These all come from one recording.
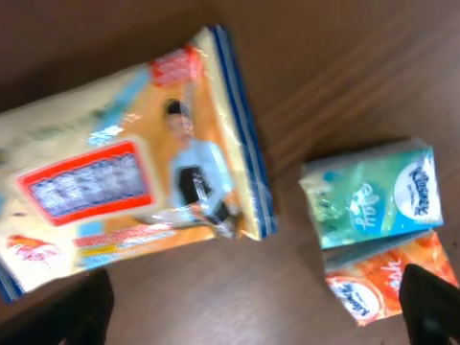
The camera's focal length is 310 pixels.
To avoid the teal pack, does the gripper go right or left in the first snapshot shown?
Left.
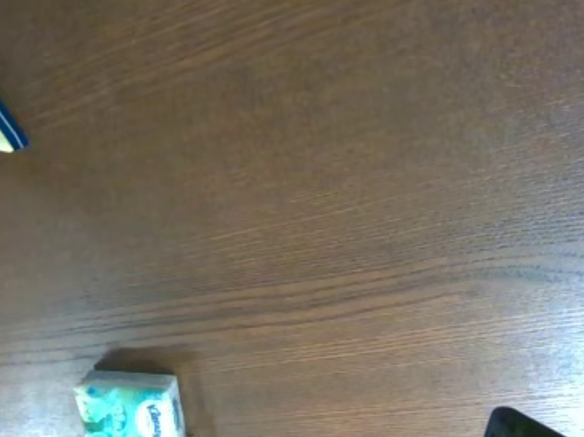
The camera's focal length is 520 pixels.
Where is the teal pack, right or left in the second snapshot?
Left.
